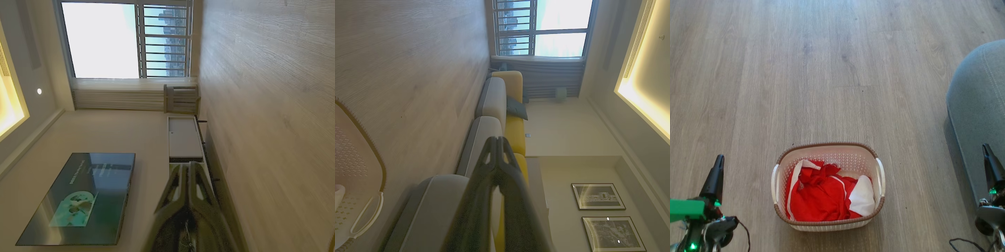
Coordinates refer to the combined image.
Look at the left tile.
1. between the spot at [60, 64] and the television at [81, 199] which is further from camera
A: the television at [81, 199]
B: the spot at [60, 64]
B: the spot at [60, 64]
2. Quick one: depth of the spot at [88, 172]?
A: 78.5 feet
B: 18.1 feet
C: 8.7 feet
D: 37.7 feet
C: 8.7 feet
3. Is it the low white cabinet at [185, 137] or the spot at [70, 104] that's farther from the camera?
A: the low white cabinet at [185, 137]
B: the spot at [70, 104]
B: the spot at [70, 104]
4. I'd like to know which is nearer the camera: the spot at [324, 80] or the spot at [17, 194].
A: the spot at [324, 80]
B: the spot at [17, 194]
A: the spot at [324, 80]
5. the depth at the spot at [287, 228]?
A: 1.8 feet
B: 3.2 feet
B: 3.2 feet
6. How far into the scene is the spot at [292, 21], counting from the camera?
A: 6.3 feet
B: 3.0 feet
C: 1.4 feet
B: 3.0 feet
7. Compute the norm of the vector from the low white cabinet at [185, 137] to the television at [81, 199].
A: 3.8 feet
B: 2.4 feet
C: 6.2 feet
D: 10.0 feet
A: 3.8 feet
